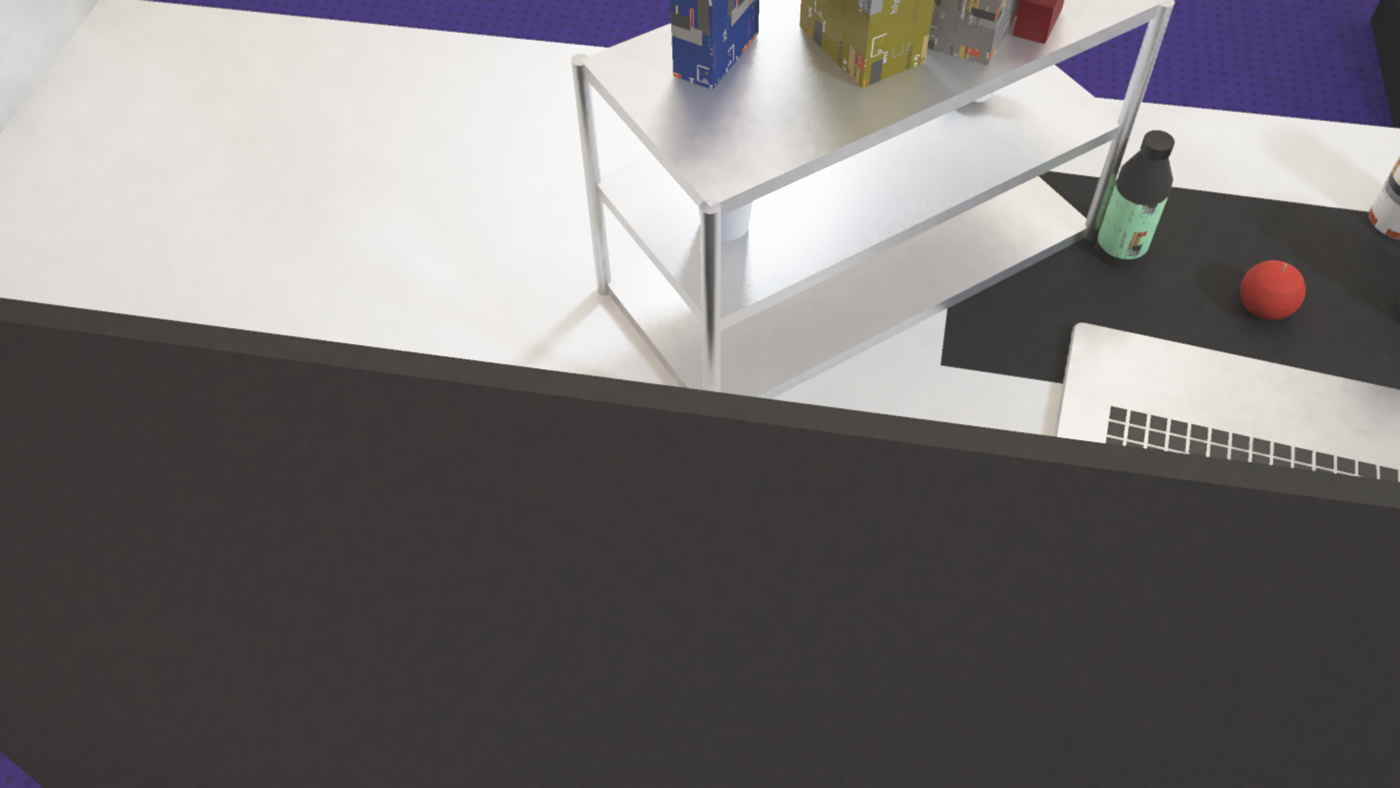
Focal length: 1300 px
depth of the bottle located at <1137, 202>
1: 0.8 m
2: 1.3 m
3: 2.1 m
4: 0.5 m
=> 2
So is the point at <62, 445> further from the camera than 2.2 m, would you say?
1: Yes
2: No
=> 2
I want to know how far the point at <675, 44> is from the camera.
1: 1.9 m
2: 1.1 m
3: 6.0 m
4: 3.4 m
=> 2
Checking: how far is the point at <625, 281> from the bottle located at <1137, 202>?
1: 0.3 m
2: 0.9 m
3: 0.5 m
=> 3
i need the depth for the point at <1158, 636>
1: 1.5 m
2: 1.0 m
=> 2
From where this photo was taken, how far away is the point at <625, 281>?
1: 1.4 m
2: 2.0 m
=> 1
